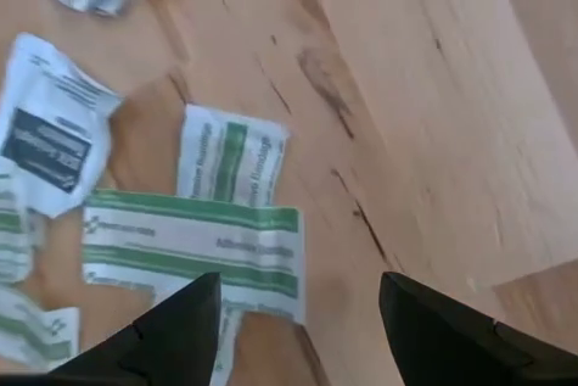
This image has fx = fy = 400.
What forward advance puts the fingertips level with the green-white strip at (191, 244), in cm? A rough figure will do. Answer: 2 centimeters
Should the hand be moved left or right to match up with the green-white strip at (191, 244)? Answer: left
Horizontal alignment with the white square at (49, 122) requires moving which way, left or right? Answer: left
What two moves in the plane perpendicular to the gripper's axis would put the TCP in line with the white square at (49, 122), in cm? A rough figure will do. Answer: 9 centimeters to the left, then 4 centimeters up
